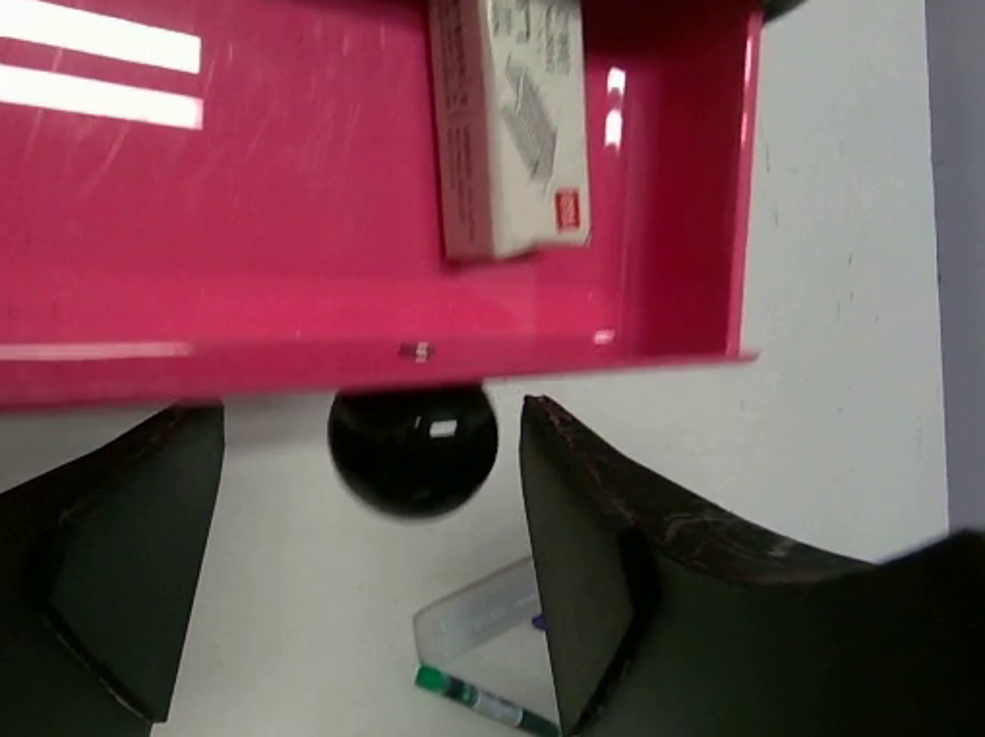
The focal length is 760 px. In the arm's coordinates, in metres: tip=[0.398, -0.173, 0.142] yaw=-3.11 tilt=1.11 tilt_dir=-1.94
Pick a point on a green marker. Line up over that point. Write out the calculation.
Green marker: at (430, 678)
Spot straight below the gripper: (368, 411)
Offset right in the picture ≈ 0.121 m
Offset up in the picture ≈ -0.115 m
Picture right, in the arm's axes = (cos(yaw), sin(yaw)) = (cos(-3.11), sin(-3.11)) = (-1.000, -0.032)
Picture up, in the arm's axes = (-sin(yaw), cos(yaw)) = (0.032, -1.000)
Move = offset right * picture right + offset up * picture up = 0.121 * (-1.000, -0.032) + (-0.115) * (0.032, -1.000) = (-0.125, 0.111) m
New position = tip + move = (0.398, -0.173) + (-0.125, 0.111) = (0.273, -0.062) m
Length of the move = sqrt((-0.125)^2 + 0.111^2) = 0.167 m
Lined up before moving (within 0.02 m)? 0.167 >= 0.02, so no
